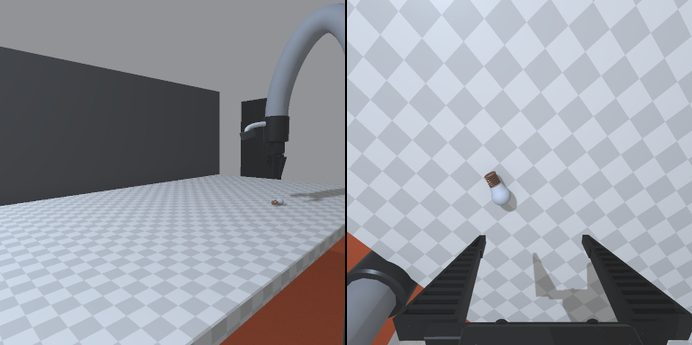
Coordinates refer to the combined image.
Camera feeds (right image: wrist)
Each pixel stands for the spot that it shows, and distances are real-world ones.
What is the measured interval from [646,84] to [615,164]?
0.09m

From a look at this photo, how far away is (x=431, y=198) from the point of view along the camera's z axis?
225 mm

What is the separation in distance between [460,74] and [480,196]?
0.13m

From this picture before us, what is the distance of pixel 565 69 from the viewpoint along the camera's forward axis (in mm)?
181

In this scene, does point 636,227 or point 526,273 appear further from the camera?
point 526,273

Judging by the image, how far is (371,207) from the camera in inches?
8.98

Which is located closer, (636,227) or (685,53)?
(685,53)

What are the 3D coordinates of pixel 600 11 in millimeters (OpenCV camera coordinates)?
(72, -145, 166)

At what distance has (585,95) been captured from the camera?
18.8cm

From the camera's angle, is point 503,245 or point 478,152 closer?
point 478,152

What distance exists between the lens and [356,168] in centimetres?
21.3

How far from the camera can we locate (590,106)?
0.19 meters

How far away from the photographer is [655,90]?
0.19 meters

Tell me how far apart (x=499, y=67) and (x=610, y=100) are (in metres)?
0.12

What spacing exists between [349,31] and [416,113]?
8.7cm

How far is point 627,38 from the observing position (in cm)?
17.3

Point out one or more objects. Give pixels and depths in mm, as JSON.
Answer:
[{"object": "bulb", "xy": [498, 189], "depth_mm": 200}]

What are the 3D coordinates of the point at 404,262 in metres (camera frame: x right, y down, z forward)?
(-0.158, 0.123, 0.255)
